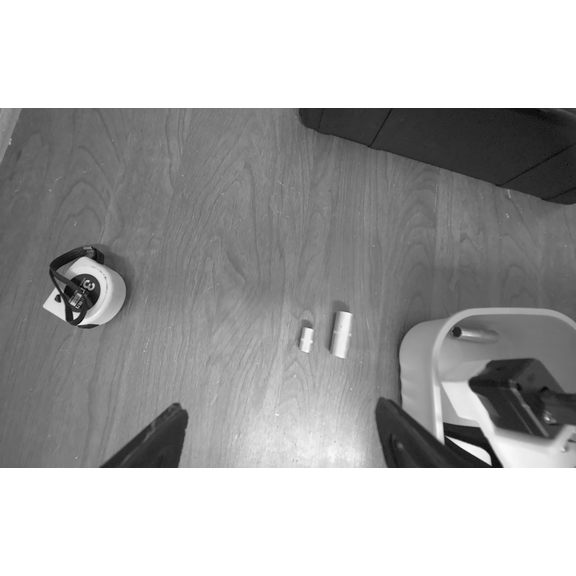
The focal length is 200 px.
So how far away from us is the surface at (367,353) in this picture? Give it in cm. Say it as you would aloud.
Twenty-three centimetres
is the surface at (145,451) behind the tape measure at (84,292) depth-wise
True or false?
False
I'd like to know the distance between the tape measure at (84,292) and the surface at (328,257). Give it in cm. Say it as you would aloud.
Twenty-five centimetres
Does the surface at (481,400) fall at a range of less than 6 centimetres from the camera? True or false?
False
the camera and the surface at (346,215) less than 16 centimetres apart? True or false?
False
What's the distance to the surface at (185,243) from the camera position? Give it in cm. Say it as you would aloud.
Twenty-three centimetres
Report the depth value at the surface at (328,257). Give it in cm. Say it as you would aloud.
Twenty-four centimetres
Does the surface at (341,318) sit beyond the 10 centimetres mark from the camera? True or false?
True
